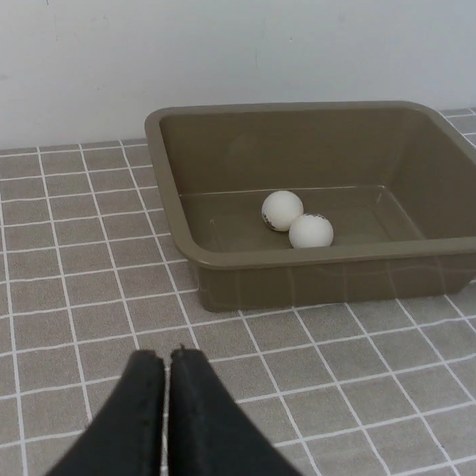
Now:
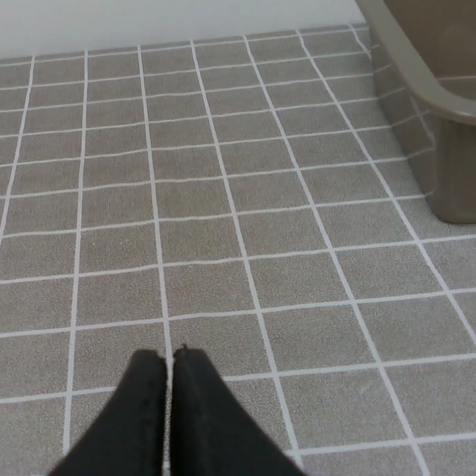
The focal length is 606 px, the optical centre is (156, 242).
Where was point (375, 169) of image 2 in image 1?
[167, 269]
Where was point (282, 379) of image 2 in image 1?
hidden
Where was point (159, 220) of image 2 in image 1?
[12, 315]
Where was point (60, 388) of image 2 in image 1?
out of view
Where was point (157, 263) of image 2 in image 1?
[12, 351]
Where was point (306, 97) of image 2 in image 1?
[125, 205]
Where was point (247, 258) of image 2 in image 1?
[77, 343]
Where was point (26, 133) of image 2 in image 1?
out of view
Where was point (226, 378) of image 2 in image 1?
[59, 435]
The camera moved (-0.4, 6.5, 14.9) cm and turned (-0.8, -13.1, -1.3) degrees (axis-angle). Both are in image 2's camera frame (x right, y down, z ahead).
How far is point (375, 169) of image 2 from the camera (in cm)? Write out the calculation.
Same point in image 1: (167, 269)
Lens distortion: small
Without the rotation = (167, 269) rotated by (0.8, 13.1, 1.3) degrees = (308, 263)
Parallax in y = 263 - 169 = 94 px
Pixels from centre = 263 - 242 = 21 px
Depth = (focal length * move down - pixels from centre * move ahead) / parallax = (606 * 6.5 - 21 * 14.9) / 94 = (3939 - 312.9) / 94 = 3626.1 / 94 = 38.6 cm
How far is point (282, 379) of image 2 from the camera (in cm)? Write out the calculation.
Same point in image 1: hidden, so can't triangulate
Estimated depth ~ 27.8 cm
